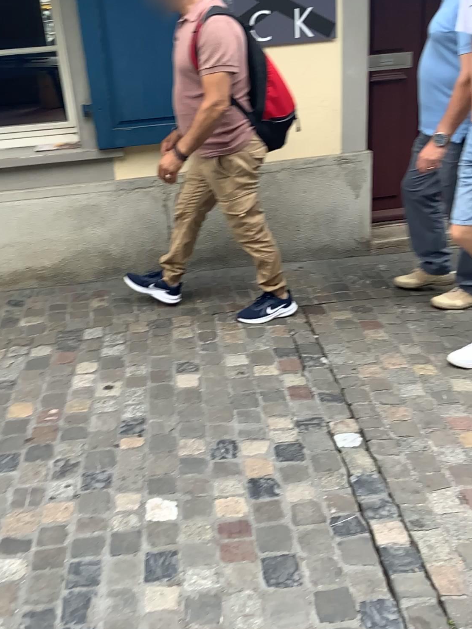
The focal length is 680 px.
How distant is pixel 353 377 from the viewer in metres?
2.66

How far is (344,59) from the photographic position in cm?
341

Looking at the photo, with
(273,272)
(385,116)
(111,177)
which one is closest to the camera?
(273,272)

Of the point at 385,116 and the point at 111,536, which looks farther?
the point at 385,116

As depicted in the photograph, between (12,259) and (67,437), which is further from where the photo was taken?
(12,259)

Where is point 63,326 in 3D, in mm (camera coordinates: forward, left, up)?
(3102, 788, -56)

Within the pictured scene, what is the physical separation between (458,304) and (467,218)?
691 mm

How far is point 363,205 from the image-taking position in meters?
3.77

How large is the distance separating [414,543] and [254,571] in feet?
1.44

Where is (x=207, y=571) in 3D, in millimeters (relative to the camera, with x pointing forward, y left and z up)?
(1807, 76, -671)

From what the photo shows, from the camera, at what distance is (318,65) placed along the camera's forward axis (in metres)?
3.38

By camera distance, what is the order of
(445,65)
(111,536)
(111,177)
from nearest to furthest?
(111,536), (445,65), (111,177)

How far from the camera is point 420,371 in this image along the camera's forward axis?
8.79 ft

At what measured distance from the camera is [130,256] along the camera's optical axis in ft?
11.5

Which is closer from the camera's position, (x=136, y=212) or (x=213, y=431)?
(x=213, y=431)

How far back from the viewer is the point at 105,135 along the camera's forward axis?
3178 millimetres

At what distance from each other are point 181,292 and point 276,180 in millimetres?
779

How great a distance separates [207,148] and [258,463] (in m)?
1.27

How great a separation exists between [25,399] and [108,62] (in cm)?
156

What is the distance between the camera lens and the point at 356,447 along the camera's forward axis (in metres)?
2.26

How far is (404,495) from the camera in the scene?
204 cm

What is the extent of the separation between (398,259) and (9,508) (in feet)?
7.99

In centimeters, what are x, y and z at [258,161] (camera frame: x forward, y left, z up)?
(290, -10, 66)
